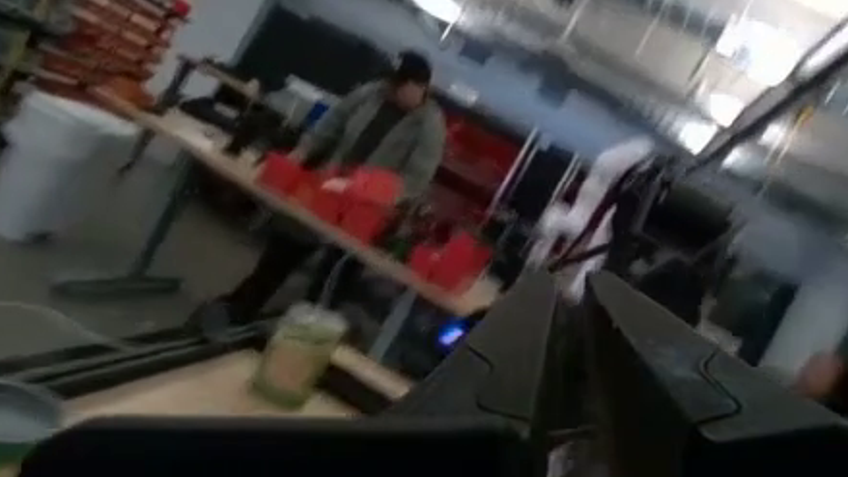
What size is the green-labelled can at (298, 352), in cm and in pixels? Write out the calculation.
Physical span ≈ 11.3 cm
Edge pixels: (274, 402), (322, 307)
Span in pixels = √((322 − 274)² + (402 − 307)²) = 106 px
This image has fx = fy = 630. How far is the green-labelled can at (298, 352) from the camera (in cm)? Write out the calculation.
Distance from the camera = focal length × physical span ÷ span in pixels = 630 × 11.3 ÷ 106 = 67.2 cm
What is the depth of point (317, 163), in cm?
265.1
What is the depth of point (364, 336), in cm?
357.3
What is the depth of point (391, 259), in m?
2.341
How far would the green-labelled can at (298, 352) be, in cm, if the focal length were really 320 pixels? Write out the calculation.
Distance from the camera = focal length × physical span ÷ span in pixels = 320 × 11.3 ÷ 106 = 34.1 cm
